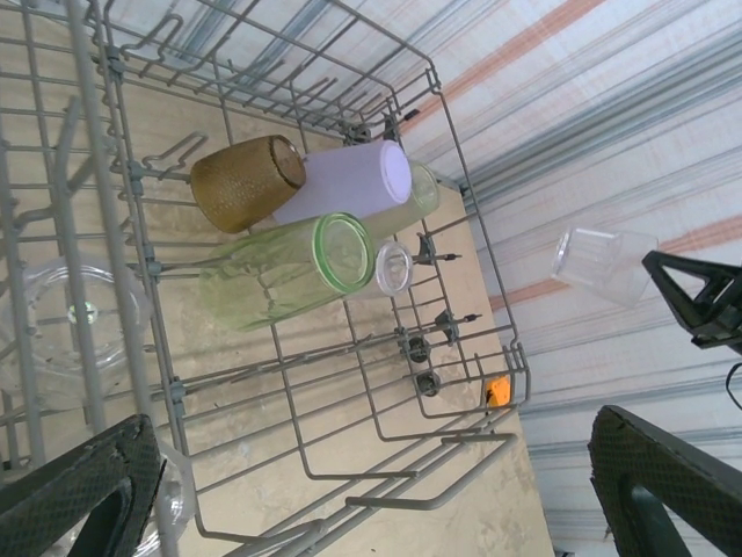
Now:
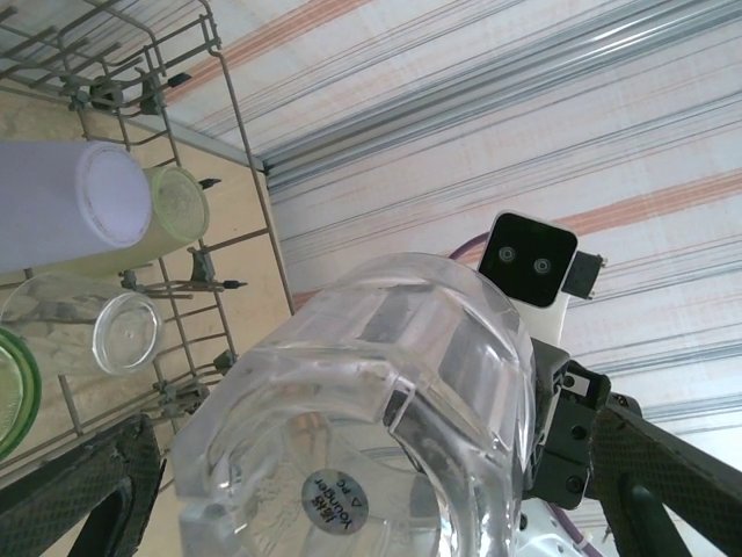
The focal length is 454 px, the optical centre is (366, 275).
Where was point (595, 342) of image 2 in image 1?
out of view
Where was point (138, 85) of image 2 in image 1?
[382, 124]
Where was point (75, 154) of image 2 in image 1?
[379, 146]
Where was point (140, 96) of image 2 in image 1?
[383, 131]
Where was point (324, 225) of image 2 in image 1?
[514, 235]
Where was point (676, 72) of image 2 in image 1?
out of view
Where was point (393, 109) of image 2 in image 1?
[577, 125]
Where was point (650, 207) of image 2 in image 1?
out of view
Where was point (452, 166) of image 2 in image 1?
[640, 168]
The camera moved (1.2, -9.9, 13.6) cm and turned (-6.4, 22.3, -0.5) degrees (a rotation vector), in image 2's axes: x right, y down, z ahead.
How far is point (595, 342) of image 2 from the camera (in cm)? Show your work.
In image 1: out of view, so can't triangulate
Estimated depth ≈ 68.6 cm
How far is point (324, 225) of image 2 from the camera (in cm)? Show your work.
In image 1: (514, 235)
Lens distortion: small
Without the rotation = (514, 235) rotated by (6.4, -22.3, 0.5) degrees = (334, 186)
Parallax in y = 186 - 225 = -39 px
Pixels from centre = 186 - 275 = -89 px
Depth = (focal length * move down - pixels from centre * move ahead) / parallax = (454 * (-9.9) - (-89) * 13.6) / (-39) = (-4494.6 - (-1210.4)) / (-39) = -3284.2 / (-39) = 84.2 cm
